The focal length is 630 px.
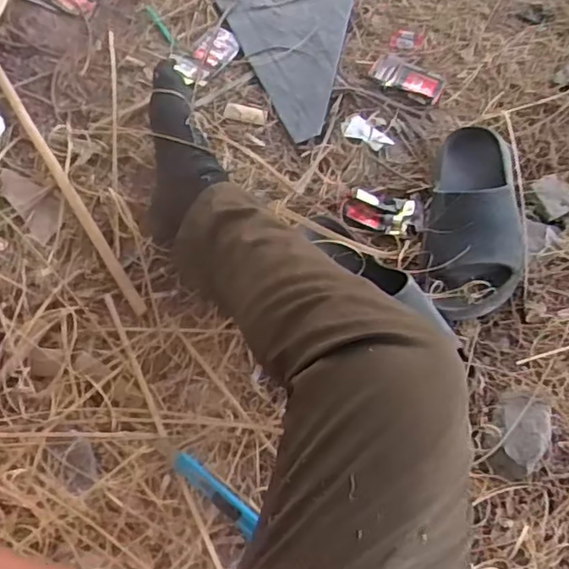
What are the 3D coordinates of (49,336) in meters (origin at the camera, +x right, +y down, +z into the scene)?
(-0.289, 0.064, 0.769)

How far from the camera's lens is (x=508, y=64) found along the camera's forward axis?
35.95 inches

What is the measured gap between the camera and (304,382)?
49.6cm

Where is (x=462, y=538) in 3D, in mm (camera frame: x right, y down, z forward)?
(122, 173, 427)

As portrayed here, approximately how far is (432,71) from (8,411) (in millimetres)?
728

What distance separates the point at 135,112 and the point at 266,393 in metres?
0.442

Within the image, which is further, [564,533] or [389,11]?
[389,11]

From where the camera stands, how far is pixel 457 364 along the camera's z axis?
0.471 metres

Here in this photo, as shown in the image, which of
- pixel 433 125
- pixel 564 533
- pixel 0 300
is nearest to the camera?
pixel 564 533

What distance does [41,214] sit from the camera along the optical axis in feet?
2.717

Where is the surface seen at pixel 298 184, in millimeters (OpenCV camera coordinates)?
(19, -133, 839)

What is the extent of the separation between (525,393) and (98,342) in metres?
0.513

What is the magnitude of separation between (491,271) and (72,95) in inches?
24.35

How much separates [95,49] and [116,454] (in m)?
0.578

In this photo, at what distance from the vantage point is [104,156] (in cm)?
85.9

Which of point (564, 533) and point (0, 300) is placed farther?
point (0, 300)

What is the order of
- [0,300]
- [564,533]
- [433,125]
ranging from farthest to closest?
[433,125] → [0,300] → [564,533]

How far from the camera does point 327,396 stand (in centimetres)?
47.6

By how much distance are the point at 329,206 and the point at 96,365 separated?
0.356 m

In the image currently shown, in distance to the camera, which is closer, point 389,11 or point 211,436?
point 211,436

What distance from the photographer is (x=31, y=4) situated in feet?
3.055

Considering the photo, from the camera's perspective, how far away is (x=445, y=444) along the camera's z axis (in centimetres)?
44.5

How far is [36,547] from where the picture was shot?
668mm
